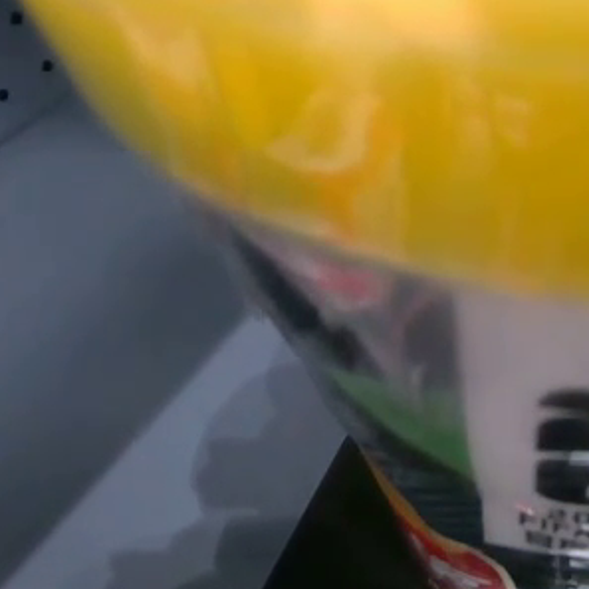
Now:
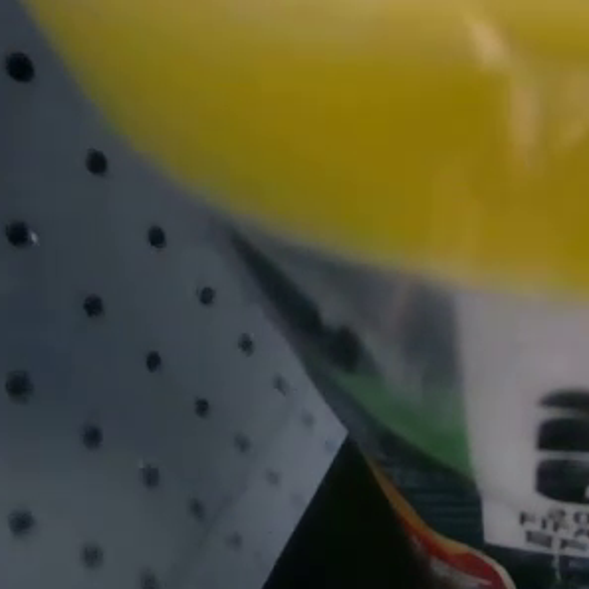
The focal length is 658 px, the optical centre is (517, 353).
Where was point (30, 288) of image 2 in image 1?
out of view
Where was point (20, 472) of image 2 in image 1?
out of view
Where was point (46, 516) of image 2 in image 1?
out of view
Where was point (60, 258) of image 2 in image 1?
out of view
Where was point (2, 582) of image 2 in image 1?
out of view
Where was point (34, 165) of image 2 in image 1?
out of view
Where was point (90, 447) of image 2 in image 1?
out of view
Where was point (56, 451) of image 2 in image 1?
out of view
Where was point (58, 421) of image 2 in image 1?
out of view
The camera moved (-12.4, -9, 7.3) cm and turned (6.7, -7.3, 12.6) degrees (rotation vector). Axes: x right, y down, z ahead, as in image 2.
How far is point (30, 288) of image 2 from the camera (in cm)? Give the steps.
Same point in image 1: out of view, so can't triangulate
Depth by eye ~ 14.4 cm
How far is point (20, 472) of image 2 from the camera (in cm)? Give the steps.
Same point in image 1: out of view, so can't triangulate
Depth by eye ~ 15.1 cm
